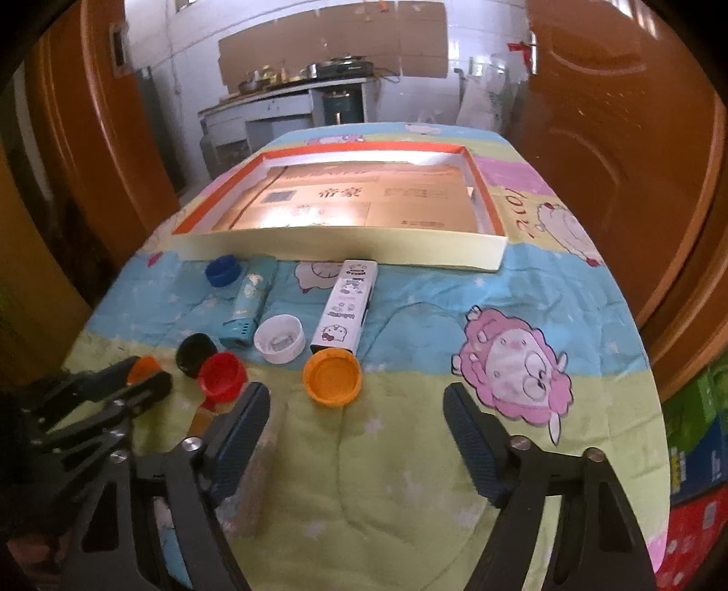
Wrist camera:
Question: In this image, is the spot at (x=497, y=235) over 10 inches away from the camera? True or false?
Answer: false

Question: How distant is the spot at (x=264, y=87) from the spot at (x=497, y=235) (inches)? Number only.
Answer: 73.7

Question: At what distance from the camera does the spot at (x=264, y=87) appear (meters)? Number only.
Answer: 1.272

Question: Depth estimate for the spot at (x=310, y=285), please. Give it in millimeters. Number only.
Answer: 203

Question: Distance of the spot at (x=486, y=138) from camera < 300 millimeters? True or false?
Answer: false

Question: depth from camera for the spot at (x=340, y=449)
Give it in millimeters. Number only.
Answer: 125

